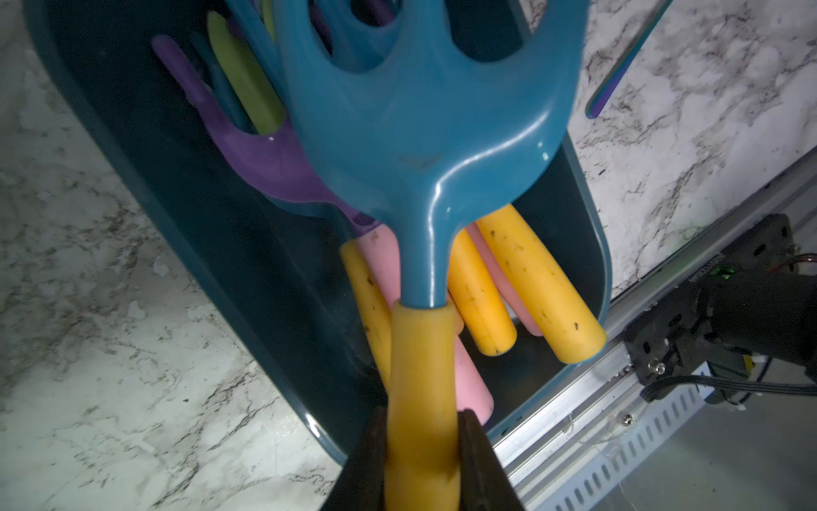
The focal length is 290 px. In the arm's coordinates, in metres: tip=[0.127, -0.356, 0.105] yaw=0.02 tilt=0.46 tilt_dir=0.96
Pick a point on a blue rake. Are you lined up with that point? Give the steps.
Blue rake: at (424, 132)
Going straight down, the gripper lands at: (376, 327)
Error right in the image ≈ -0.004 m
Error up in the image ≈ 0.080 m
Image right, in the arm's axes = (cos(yaw), sin(yaw)) = (cos(0.02), sin(0.02)) = (1.000, 0.020)
Image up, in the arm's axes = (-sin(yaw), cos(yaw)) = (-0.020, 1.000)
Move = error right × image right + error up × image up = -0.004 × (1.000, 0.020) + 0.080 × (-0.020, 1.000) = (-0.006, 0.080) m
Goal = tip + move = (0.127, -0.356) + (-0.006, 0.080) = (0.121, -0.276) m
Length of the move = √((-0.006)² + 0.080²) = 0.080 m
Lined up (within 0.02 m)? 0.080 ≥ 0.02, so no
